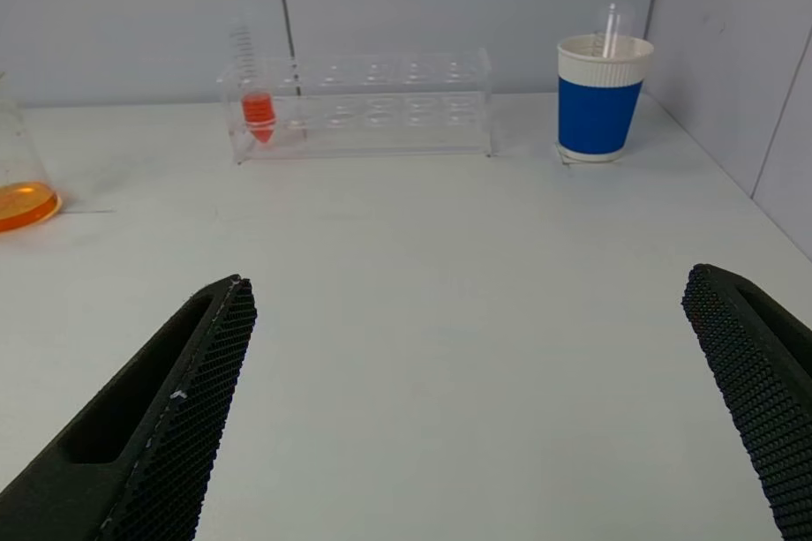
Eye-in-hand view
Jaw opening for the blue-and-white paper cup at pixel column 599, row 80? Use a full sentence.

The estimated width of the blue-and-white paper cup at pixel column 599, row 80 is 6.3 centimetres.

